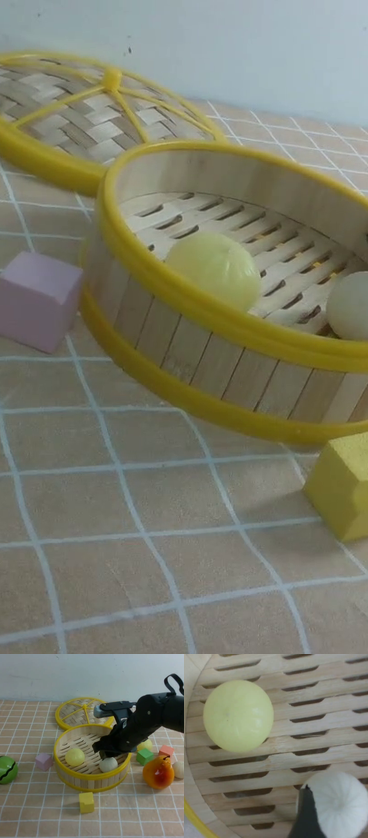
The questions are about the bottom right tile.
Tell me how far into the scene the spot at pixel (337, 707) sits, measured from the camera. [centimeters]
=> 18.3 cm
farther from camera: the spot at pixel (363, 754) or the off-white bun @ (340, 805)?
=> The spot at pixel (363, 754)
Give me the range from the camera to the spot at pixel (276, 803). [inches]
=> 7.2 in
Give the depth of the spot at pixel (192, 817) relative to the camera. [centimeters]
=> 16.0 cm
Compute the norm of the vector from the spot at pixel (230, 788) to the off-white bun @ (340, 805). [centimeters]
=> 8.8 cm
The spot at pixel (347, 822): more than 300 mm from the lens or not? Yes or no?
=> No
